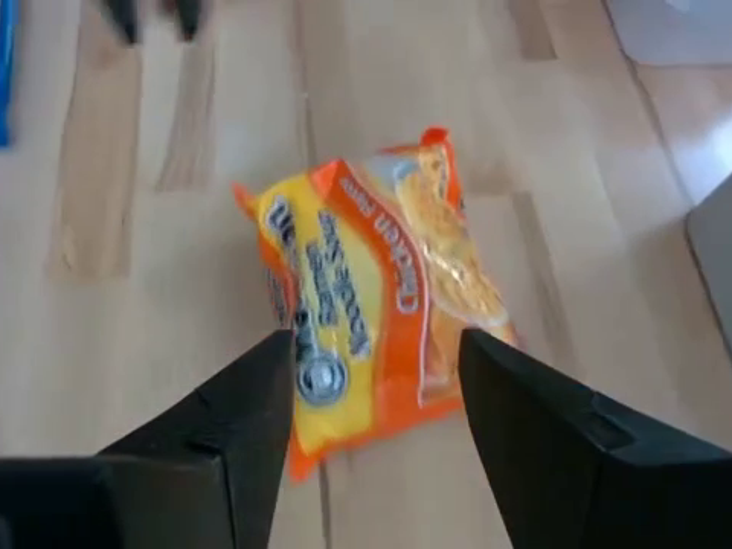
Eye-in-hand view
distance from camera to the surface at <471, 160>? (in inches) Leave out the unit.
11.4
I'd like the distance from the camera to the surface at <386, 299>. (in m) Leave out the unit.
0.208
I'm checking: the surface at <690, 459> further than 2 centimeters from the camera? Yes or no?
Yes
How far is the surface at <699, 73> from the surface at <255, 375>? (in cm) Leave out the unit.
37.0
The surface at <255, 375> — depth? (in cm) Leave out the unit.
8.0
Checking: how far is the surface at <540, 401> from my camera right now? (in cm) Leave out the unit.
7.5
